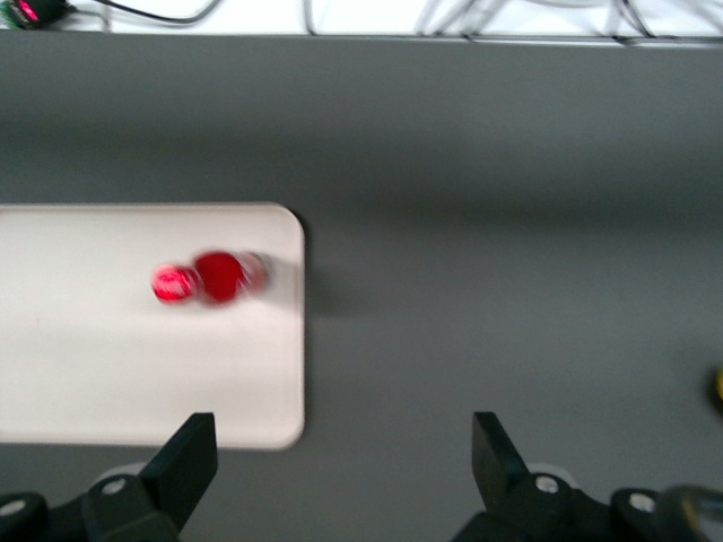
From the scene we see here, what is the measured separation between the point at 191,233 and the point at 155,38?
0.221 m

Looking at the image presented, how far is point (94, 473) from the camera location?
49.4cm

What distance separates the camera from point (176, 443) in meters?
0.117

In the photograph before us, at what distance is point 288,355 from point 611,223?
384 mm

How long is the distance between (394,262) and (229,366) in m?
0.218

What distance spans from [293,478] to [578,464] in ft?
1.050

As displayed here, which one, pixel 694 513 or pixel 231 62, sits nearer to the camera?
pixel 694 513

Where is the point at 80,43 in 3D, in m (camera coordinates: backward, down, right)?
(-0.483, -0.256, -0.320)

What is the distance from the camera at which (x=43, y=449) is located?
0.495m

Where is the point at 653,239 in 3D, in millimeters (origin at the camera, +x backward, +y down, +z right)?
(-473, -35, 314)

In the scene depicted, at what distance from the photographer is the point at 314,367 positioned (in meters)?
0.485

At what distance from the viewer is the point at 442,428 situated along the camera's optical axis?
483 millimetres

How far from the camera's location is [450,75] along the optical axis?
474 mm

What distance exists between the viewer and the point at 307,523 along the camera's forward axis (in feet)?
1.606

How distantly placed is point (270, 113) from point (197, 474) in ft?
1.409

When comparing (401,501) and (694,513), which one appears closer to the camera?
(694,513)

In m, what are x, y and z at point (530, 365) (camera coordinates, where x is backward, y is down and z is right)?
(-0.479, 0.104, 0.181)

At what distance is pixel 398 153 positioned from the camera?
1.567ft

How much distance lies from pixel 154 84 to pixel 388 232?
1.014 feet

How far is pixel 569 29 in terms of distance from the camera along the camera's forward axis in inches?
18.59
